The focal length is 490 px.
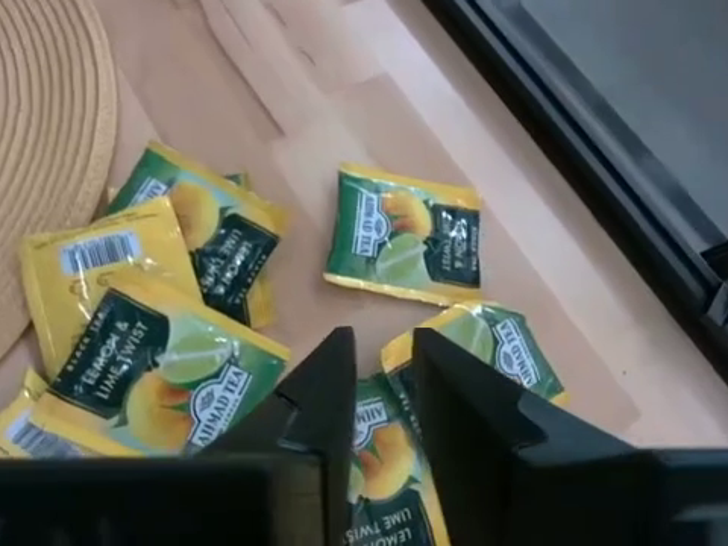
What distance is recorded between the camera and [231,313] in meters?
0.206

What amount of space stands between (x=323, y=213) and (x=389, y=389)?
89 millimetres

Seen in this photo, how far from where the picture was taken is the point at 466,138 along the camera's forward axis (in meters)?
0.276

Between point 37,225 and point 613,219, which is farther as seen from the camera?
point 613,219

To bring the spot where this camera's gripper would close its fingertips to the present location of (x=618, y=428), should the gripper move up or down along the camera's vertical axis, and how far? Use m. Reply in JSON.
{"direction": "down", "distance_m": 0.054}

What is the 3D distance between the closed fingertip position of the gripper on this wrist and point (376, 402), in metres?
0.106

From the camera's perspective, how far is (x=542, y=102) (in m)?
0.273

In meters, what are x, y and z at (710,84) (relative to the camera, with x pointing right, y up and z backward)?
(1.178, 0.642, -1.698)

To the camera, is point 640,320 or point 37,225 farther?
point 640,320

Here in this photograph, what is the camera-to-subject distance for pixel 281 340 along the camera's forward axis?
213 millimetres

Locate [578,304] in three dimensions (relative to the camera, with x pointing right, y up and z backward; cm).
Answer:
(10.8, -1.6, -25.2)

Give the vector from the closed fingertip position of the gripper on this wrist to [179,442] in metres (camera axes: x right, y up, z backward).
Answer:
(-0.077, -0.047, -0.076)

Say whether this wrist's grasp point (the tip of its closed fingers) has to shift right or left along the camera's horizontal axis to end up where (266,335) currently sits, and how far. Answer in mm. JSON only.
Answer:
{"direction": "left", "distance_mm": 49}

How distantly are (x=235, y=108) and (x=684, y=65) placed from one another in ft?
6.450

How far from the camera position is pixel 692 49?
174.3 cm

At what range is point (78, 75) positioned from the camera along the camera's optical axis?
0.777 feet

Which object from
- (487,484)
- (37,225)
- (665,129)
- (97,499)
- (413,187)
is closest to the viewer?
(97,499)

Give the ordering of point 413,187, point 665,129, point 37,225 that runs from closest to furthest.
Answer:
1. point 37,225
2. point 413,187
3. point 665,129

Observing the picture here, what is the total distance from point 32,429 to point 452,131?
0.240 meters

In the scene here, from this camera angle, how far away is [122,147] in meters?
0.230

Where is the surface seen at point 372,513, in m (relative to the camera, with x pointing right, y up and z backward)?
(0.003, -0.095, -0.193)

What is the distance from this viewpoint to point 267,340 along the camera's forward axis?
206mm

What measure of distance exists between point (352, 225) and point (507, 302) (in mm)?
85

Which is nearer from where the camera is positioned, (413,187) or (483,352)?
(483,352)

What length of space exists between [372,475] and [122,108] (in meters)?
0.208

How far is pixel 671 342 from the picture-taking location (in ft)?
0.833

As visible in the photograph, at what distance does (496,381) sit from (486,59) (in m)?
0.260
